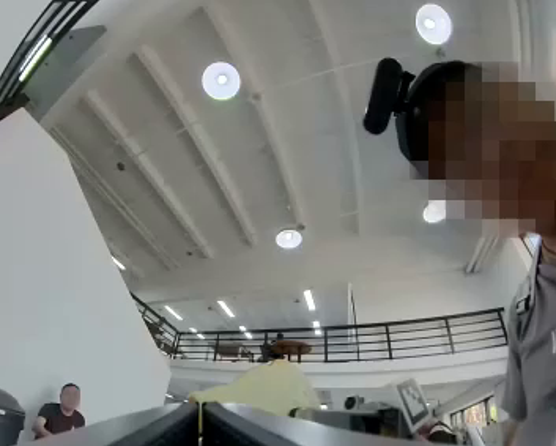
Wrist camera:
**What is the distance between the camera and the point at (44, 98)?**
267.0 cm

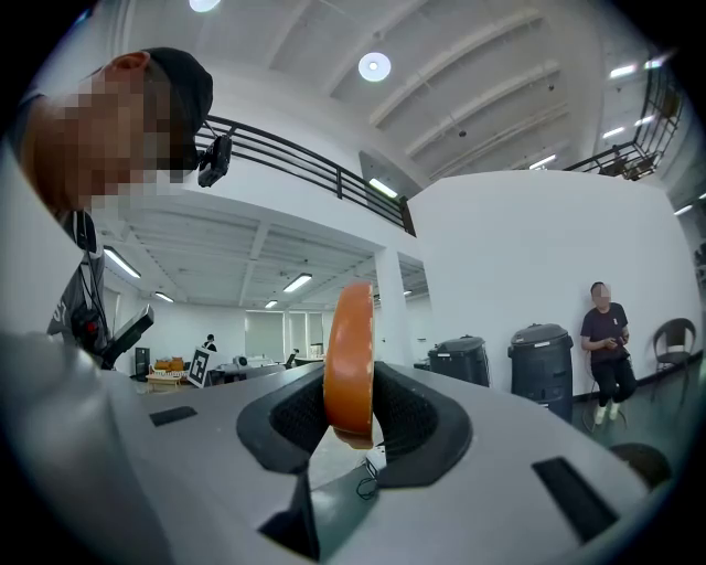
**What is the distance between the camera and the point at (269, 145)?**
157.5 cm

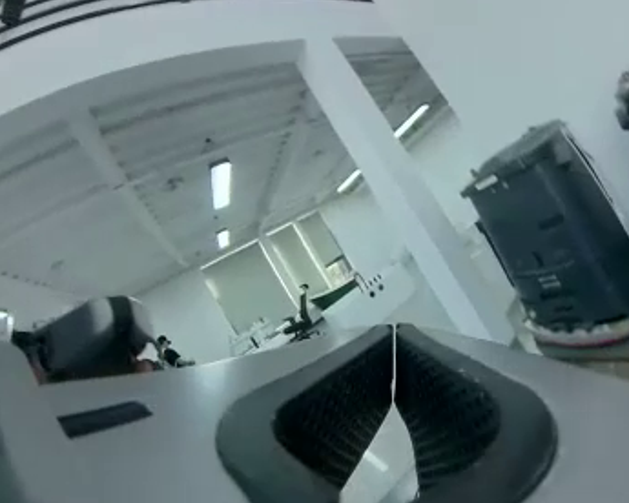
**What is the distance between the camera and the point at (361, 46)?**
171.6 cm

